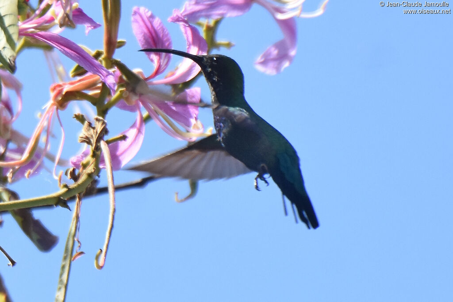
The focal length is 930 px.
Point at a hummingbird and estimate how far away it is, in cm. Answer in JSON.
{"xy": [236, 140], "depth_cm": 42.6}
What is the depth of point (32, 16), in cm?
36.9
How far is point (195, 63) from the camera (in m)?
0.40
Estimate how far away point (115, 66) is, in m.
0.36
